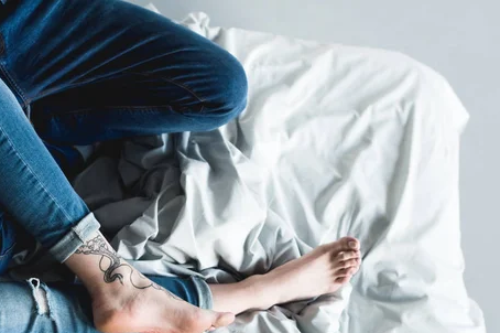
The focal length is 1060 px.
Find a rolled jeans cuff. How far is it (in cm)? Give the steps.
Position in the image: (75, 238)
Endpoints: (54, 257), (95, 218)
Apparent span = √((95 - 54)² + (257 - 218)²) = 57 px
Real span ≈ 9.5 cm
Distance = focal length × real span / apparent span = 1060 × 9.5 / 57 = 176.7 cm
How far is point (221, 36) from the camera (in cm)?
220.8
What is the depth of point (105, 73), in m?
1.958
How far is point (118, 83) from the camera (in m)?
1.984
